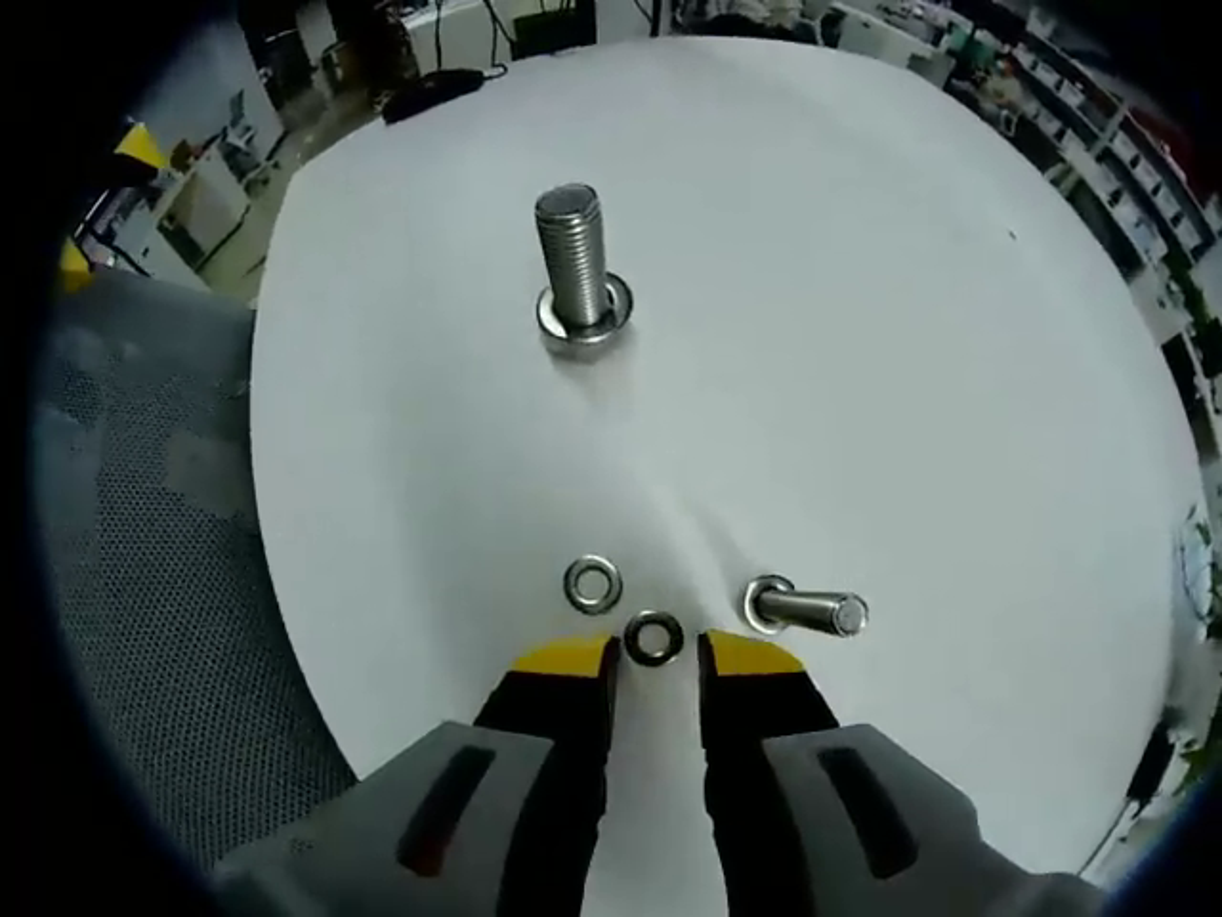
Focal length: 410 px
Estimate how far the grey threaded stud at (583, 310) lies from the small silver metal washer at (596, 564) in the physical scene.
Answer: It comes to 8.6 cm.
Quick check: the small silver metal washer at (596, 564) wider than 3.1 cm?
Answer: No.
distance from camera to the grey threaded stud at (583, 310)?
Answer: The camera is 13.2 cm from the grey threaded stud at (583, 310).
